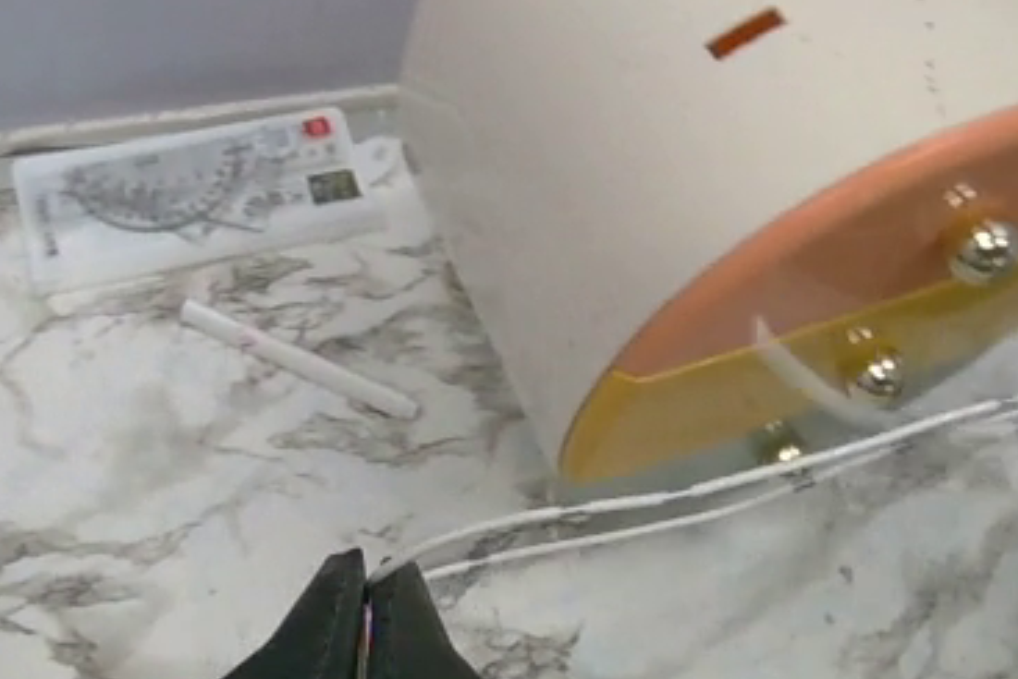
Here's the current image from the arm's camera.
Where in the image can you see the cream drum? (775,101)
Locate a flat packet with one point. (206,189)
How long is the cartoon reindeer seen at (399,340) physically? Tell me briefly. This photo doesn't show any cartoon reindeer.
